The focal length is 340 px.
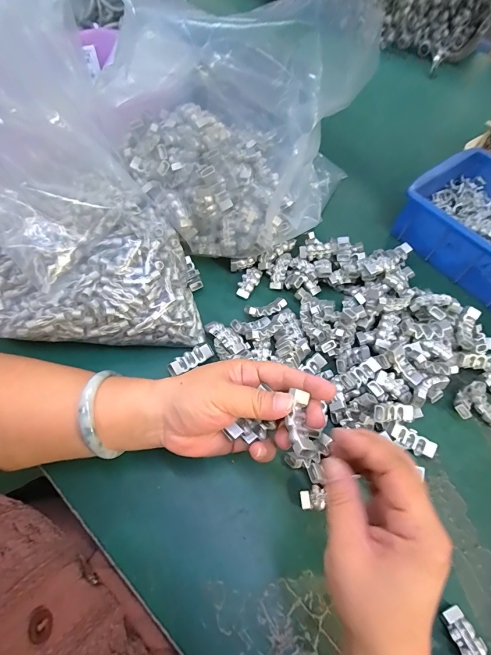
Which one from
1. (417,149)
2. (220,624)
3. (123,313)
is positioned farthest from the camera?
(417,149)

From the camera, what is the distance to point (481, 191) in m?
0.487

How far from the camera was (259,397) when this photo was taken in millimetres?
239

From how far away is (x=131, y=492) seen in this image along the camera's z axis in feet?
0.944

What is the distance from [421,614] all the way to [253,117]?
0.523m

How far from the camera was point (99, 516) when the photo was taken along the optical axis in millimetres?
277

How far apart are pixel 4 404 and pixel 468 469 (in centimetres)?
40.5

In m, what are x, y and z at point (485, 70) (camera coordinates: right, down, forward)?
(0.646, -0.692, 0.908)

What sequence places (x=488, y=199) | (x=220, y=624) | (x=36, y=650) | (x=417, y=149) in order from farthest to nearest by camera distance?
(x=417, y=149)
(x=488, y=199)
(x=220, y=624)
(x=36, y=650)

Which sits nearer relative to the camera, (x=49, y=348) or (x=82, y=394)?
(x=82, y=394)

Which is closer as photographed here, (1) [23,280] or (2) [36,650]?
(2) [36,650]

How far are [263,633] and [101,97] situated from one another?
1.827ft

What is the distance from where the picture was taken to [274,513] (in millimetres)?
289

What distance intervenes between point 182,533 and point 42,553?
0.116m

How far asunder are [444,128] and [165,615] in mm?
989

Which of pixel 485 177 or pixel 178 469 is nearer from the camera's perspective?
pixel 178 469

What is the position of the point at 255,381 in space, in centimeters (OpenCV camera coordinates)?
(0.8, 4.2, 26.0)

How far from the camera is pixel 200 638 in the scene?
0.244 metres

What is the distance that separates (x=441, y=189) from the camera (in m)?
0.481

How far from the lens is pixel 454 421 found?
1.138ft

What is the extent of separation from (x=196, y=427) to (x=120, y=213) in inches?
9.08

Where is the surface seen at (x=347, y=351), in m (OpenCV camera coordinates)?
(0.108, 0.026, 0.360)

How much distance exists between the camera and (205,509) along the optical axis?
0.940 ft
